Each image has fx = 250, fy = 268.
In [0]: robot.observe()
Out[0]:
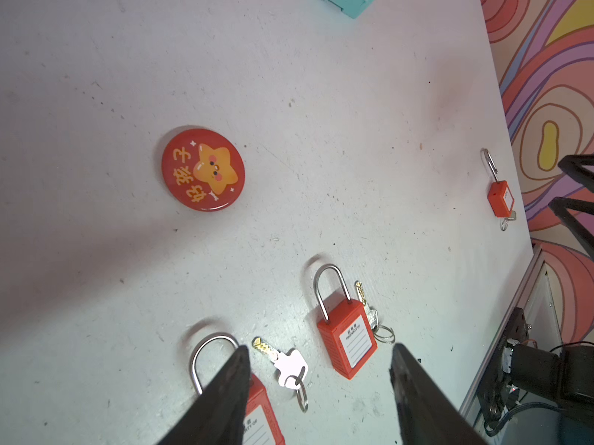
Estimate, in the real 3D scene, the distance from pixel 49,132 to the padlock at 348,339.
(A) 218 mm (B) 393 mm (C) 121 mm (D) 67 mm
(A) 218 mm
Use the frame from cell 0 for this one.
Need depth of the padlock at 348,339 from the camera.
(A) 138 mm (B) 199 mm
(B) 199 mm
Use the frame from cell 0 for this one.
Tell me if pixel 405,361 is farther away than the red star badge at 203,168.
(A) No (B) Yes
(A) No
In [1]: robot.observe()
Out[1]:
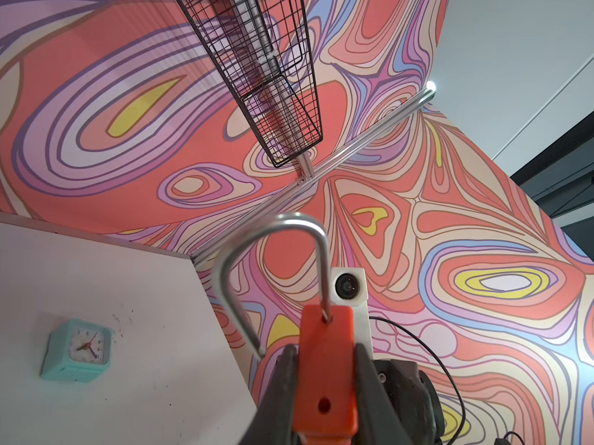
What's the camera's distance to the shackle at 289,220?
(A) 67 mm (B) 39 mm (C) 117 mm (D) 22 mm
(A) 67 mm
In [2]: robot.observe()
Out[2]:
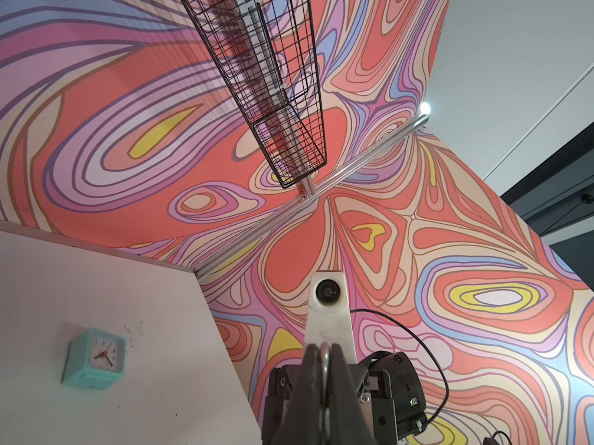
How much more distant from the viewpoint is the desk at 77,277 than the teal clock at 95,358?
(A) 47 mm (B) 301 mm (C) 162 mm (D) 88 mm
(D) 88 mm
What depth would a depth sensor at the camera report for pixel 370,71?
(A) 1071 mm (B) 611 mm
(B) 611 mm
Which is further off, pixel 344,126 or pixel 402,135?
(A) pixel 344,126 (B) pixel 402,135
(B) pixel 402,135
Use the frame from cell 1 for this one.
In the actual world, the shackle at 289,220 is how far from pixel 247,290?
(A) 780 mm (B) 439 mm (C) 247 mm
(A) 780 mm
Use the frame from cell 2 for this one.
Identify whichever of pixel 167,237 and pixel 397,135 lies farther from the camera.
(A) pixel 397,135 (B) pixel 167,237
(A) pixel 397,135
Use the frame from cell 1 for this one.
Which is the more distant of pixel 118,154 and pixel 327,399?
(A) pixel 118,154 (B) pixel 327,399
(A) pixel 118,154
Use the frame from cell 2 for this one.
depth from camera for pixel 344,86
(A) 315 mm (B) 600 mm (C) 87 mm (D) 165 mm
(B) 600 mm
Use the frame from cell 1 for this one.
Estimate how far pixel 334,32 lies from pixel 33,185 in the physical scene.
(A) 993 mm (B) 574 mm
(B) 574 mm
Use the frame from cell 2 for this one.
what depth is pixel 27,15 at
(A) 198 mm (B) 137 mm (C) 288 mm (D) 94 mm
(C) 288 mm
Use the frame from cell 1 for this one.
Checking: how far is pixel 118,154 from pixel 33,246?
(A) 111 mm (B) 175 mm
(B) 175 mm
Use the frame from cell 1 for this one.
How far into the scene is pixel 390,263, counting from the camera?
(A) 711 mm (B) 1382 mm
(A) 711 mm
